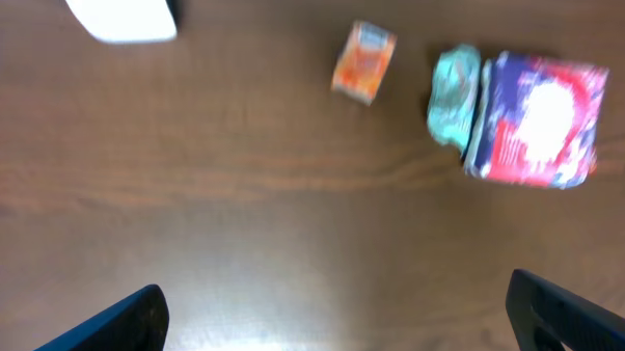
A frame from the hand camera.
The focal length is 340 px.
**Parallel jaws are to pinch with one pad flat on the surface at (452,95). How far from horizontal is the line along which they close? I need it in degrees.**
64°

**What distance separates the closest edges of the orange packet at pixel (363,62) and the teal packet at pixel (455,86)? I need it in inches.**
2.0 inches

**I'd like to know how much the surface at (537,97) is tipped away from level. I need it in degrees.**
10°

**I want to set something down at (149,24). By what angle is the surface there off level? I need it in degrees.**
86°

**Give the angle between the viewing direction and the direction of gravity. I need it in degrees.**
7°

